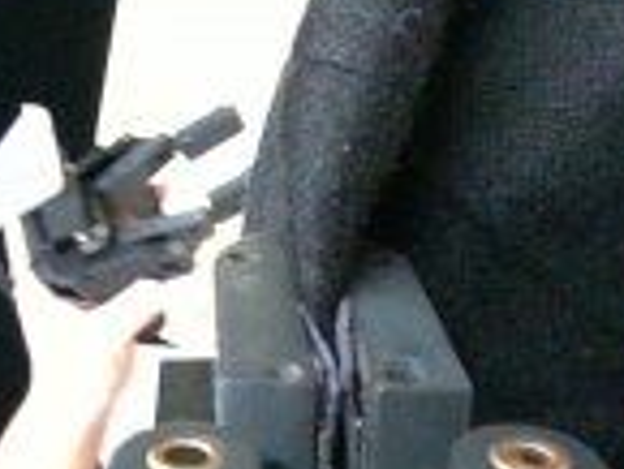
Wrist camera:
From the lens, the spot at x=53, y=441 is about 20in away.
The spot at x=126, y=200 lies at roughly 20in from the camera.
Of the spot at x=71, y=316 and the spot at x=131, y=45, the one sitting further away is the spot at x=131, y=45.
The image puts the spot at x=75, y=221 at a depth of 19in.
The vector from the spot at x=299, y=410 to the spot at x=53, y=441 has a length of 18in.
